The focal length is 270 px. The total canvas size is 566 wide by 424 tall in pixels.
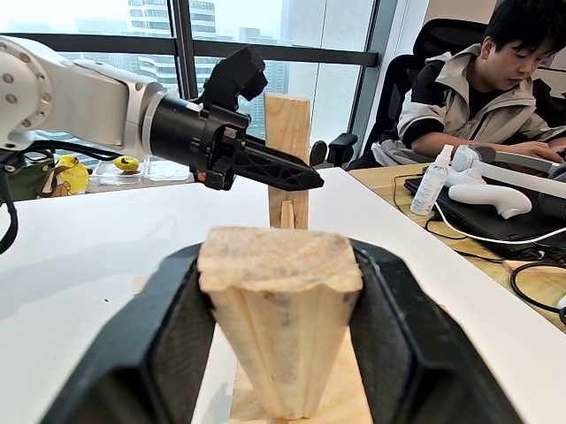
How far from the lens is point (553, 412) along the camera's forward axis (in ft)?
0.82

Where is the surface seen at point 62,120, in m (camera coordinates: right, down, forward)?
(-0.159, -0.078, 0.194)

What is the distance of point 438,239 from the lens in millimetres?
478

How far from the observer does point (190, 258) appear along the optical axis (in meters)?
0.07

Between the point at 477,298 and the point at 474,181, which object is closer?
the point at 477,298

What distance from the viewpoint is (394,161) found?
1.01 meters

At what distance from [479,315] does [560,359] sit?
3.40 inches

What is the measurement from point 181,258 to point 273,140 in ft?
0.58

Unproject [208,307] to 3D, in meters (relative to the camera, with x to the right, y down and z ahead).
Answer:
(-0.021, 0.022, 0.075)

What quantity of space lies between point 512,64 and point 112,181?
161.3 centimetres

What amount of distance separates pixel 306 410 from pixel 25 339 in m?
0.31

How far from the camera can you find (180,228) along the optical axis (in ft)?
1.45

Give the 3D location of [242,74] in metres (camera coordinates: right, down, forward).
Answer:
(-0.030, -0.117, 0.205)

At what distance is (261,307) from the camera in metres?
0.07

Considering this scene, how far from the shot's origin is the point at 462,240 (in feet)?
1.57

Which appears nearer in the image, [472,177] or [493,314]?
[493,314]

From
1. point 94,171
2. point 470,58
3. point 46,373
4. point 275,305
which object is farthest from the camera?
point 94,171

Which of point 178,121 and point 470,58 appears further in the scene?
point 470,58

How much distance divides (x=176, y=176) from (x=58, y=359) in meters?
1.25

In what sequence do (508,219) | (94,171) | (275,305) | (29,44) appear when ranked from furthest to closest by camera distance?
(94,171) > (508,219) > (29,44) > (275,305)

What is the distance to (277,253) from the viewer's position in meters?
0.08

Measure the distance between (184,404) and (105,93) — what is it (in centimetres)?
21.1

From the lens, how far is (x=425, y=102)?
94.2 cm
